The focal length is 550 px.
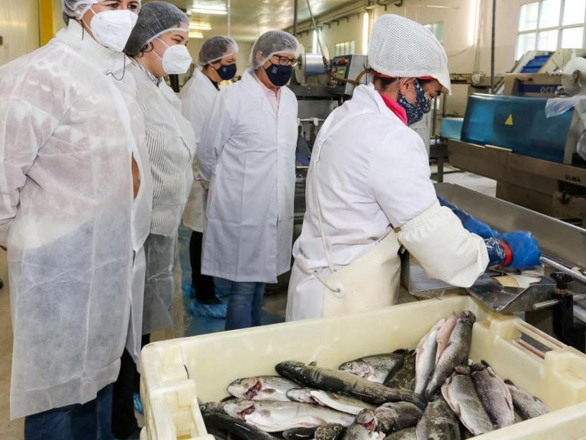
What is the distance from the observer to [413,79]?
1467 millimetres

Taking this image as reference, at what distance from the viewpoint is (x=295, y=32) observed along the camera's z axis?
3.80m

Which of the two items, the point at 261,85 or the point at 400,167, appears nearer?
the point at 400,167

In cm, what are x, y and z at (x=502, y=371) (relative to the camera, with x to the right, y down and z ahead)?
(49, 35, 125)

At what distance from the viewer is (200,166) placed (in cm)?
291

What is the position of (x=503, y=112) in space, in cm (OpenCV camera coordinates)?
(118, -60, 301)

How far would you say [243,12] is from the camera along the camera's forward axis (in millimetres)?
13088

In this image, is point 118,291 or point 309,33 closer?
point 118,291

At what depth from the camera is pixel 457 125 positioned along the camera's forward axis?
17.1 feet

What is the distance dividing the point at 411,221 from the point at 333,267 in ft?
0.97

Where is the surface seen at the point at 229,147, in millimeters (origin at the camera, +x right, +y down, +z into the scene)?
(-305, -348, 2662)

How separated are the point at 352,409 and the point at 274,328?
25cm

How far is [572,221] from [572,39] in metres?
6.29

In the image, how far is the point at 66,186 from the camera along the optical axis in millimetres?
1422

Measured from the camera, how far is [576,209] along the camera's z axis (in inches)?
95.7

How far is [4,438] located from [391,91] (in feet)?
6.50

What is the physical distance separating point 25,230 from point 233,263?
1334 millimetres

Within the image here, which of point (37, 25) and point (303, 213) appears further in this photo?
point (37, 25)

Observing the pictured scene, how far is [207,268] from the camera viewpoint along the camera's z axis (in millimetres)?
2743

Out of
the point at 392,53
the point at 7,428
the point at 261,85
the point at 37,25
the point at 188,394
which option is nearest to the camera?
the point at 188,394

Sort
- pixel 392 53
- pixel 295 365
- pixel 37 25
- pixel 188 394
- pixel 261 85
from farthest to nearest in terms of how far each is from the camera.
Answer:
pixel 37 25 → pixel 261 85 → pixel 392 53 → pixel 295 365 → pixel 188 394

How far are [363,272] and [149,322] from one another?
3.38 ft

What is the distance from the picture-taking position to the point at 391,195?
1318 millimetres
